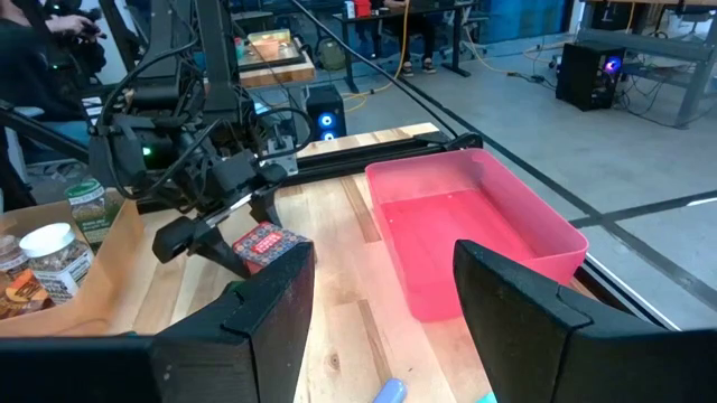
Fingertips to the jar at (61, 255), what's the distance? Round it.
43 centimeters
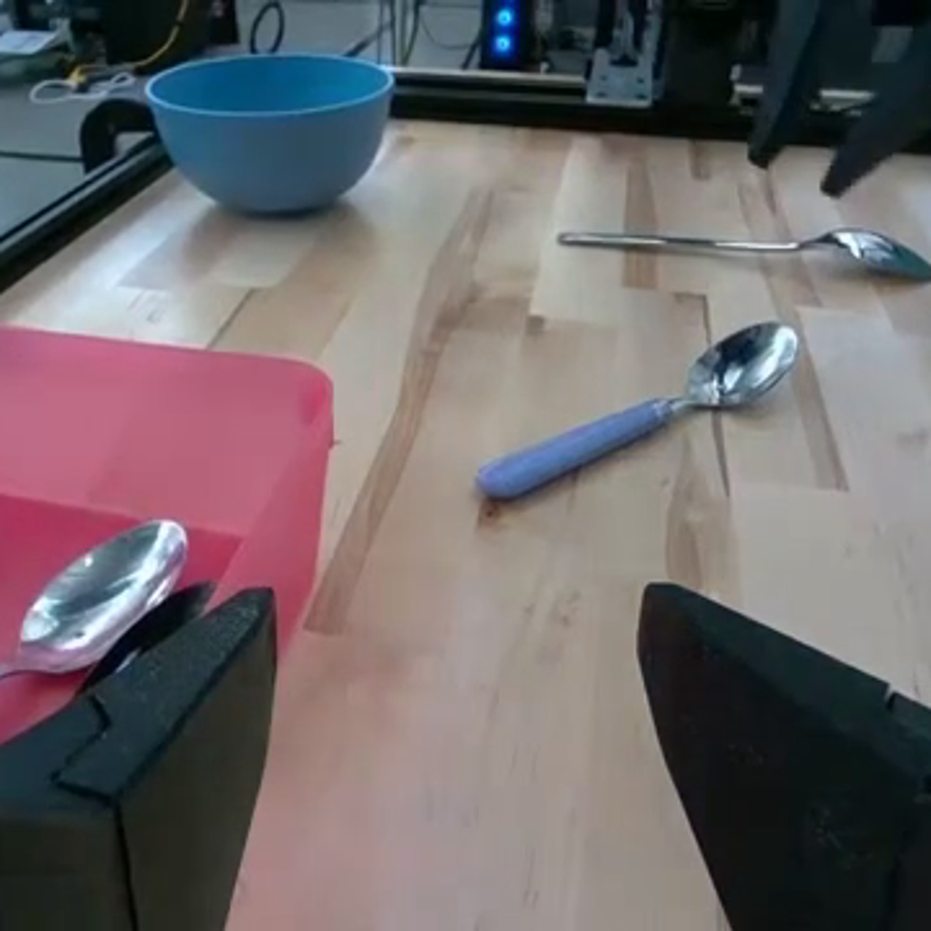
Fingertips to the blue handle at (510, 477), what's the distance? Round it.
19 centimeters
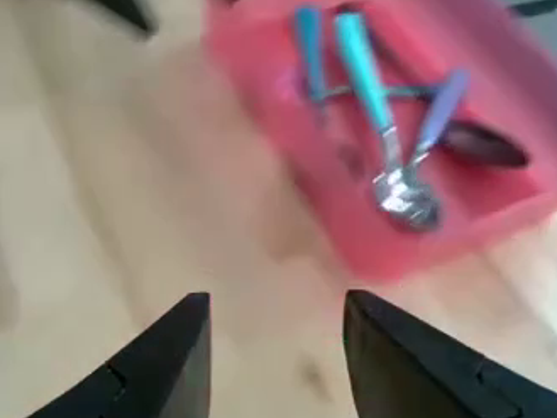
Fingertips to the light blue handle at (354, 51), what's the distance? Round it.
34 centimeters
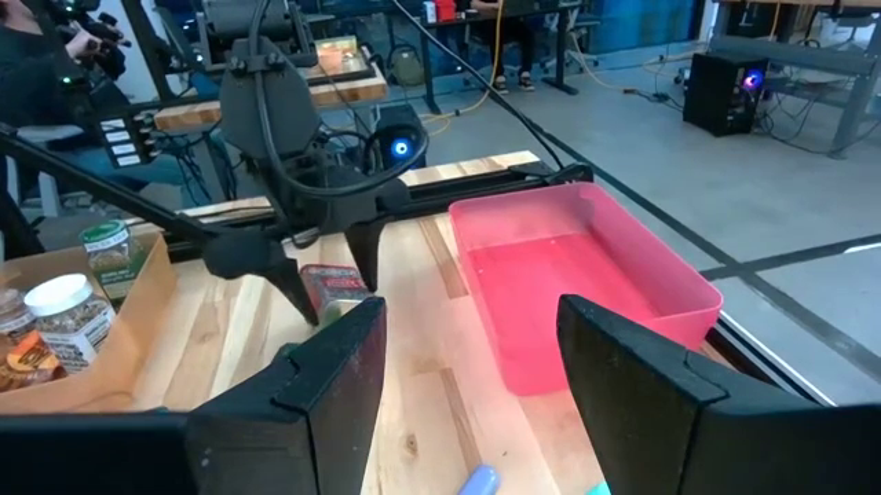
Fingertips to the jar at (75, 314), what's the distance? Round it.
43 centimeters
